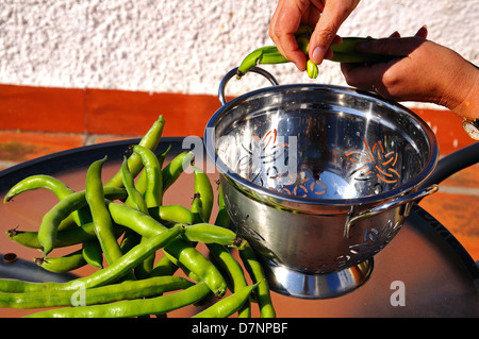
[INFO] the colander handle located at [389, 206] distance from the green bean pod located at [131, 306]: 235 mm
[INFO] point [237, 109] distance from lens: 823 mm
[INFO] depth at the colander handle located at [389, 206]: 686 mm
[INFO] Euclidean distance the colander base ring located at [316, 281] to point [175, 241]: 138 mm
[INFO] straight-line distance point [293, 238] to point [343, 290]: 100 mm
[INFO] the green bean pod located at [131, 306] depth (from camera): 714 mm
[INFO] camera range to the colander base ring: 780 mm
